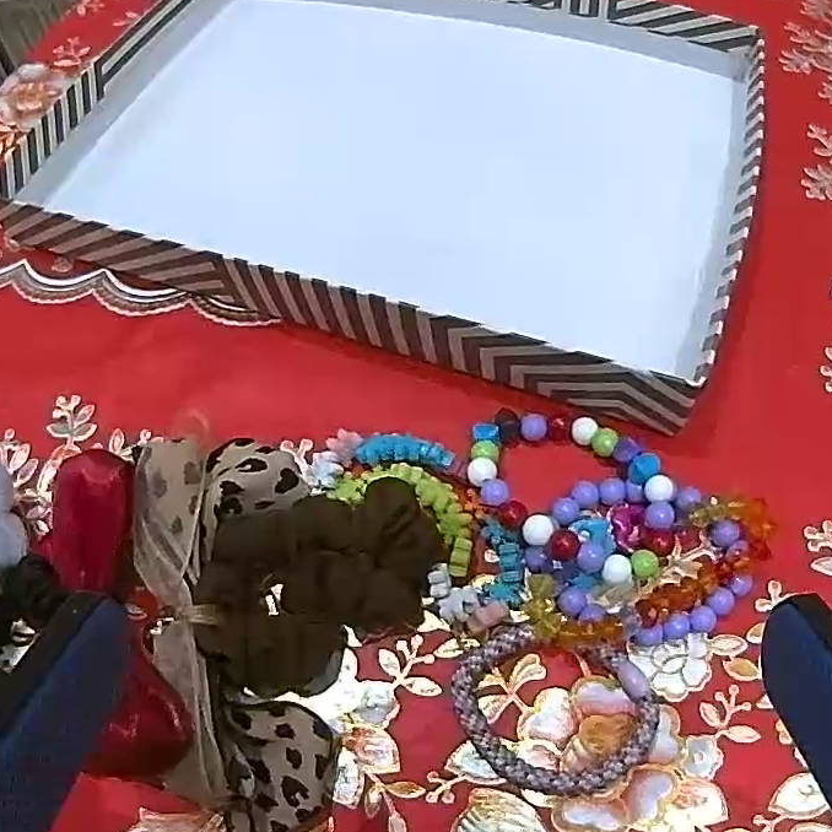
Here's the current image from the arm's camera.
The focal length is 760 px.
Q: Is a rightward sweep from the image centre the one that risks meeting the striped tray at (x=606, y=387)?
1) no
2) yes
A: 2) yes
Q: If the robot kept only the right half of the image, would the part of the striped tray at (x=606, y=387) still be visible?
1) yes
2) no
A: 1) yes
